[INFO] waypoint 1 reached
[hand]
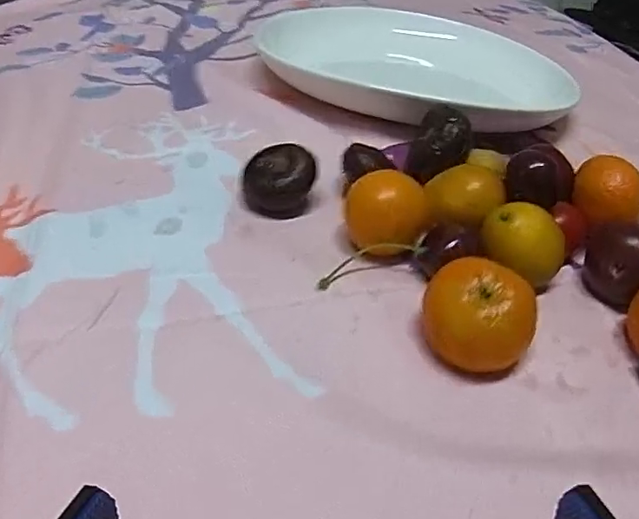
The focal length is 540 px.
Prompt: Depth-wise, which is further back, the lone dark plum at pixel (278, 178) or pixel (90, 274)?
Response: The lone dark plum at pixel (278, 178) lies farther out.

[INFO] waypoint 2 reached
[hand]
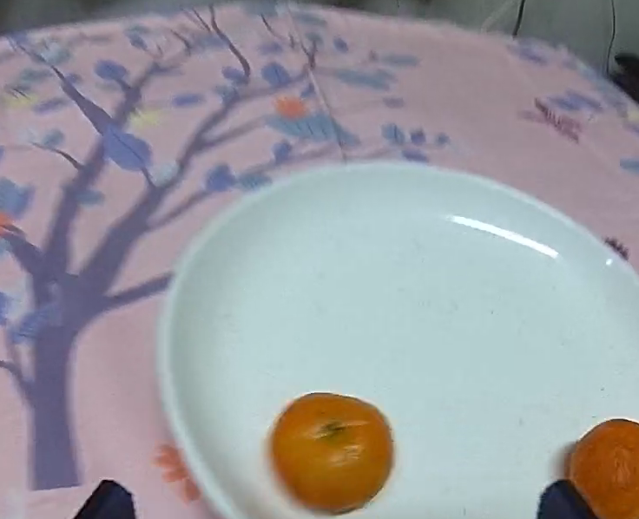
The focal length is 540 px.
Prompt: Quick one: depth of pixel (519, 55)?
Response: About 23.2 in from the camera.

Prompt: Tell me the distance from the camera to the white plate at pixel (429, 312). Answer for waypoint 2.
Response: 10.2 in, roughly.

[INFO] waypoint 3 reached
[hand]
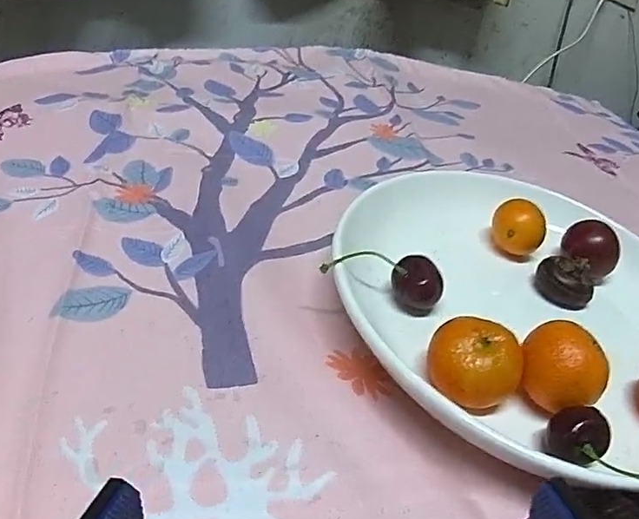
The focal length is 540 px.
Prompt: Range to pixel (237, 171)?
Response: It's 15.1 in away.

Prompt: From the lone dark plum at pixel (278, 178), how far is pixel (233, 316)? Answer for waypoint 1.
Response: It comes to 3.1 in.

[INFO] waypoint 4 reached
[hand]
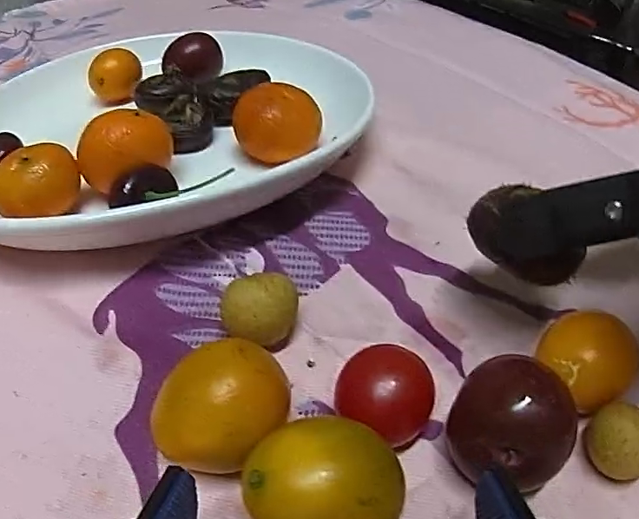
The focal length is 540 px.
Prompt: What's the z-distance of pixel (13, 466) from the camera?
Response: Looks like 5.6 in.

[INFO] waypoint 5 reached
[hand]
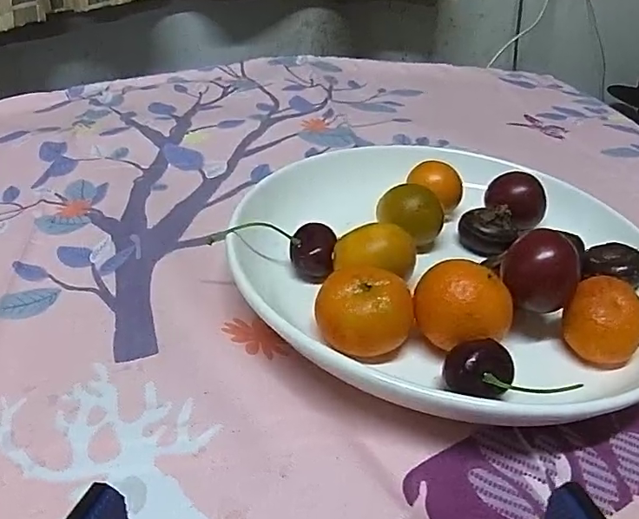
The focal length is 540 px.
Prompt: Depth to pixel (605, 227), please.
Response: Roughly 12.7 in.

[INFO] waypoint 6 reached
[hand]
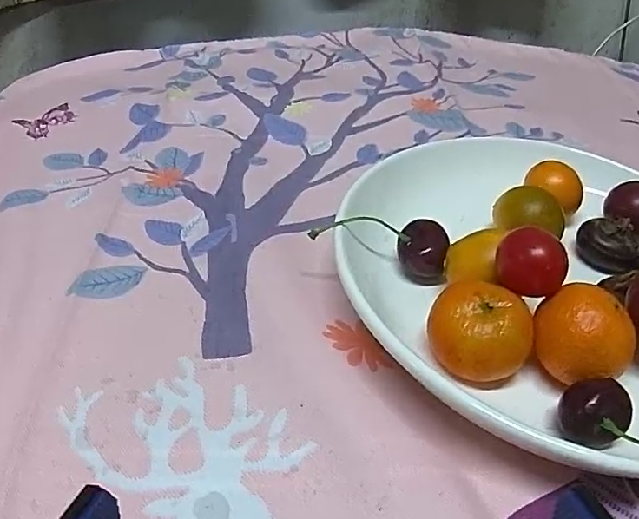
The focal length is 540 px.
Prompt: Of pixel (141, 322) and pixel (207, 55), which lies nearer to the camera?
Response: Pixel (141, 322) is nearer the lens.

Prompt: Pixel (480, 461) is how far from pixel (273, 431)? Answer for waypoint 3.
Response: Somewhere around 3.5 in.

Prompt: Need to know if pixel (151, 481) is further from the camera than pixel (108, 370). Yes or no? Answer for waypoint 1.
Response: No.

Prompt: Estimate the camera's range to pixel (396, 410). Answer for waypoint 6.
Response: 7.9 in or so.

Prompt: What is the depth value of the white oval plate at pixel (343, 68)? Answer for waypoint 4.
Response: It's about 12.4 in away.

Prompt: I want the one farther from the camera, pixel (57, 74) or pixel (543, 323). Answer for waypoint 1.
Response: Pixel (57, 74) is the farther one.

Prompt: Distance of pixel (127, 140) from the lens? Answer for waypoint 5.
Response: Estimated at 18.1 in.

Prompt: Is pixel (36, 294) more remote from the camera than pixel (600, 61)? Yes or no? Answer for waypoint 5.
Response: No.

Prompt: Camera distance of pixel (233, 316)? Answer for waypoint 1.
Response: Depth: 7.9 in.

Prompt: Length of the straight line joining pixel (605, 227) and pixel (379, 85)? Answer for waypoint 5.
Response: Looks like 15.0 in.

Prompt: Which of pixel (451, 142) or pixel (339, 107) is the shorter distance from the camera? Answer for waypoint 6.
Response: It's pixel (451, 142).

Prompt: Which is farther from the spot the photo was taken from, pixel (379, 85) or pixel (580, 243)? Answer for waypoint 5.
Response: Pixel (379, 85) is farther.

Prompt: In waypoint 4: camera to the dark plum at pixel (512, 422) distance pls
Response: I'd estimate 4.9 in.

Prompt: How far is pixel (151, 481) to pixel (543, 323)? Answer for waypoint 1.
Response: Straight line: 6.4 in.

